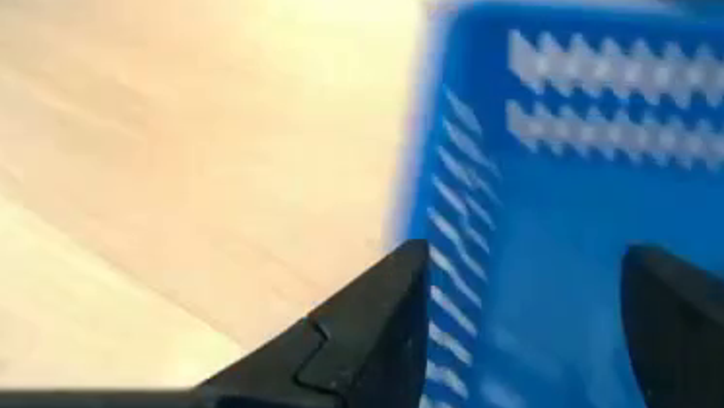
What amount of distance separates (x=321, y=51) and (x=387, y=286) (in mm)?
132

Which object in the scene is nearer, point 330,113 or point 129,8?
point 330,113

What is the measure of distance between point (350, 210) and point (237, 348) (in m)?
0.046

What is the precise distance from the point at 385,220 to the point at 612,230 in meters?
0.062

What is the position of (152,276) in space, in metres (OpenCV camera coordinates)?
(-0.056, 0.019, 0.184)

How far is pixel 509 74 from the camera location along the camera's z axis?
147 millimetres

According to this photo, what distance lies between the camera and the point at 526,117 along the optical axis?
15.9cm

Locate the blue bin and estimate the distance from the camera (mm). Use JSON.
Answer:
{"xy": [711, 195], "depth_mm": 157}

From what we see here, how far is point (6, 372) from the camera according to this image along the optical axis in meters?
0.182

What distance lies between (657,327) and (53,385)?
0.155 meters

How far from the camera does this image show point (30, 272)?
192 mm

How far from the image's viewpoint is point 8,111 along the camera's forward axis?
0.707 ft

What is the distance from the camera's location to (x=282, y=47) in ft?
0.675

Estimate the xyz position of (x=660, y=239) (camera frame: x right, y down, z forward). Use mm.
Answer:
(78, 10, 156)

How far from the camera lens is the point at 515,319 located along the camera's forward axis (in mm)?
157

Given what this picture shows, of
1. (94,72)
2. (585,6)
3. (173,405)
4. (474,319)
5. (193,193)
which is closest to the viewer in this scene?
(173,405)

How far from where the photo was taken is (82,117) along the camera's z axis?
0.209 m

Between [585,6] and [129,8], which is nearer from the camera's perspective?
[585,6]
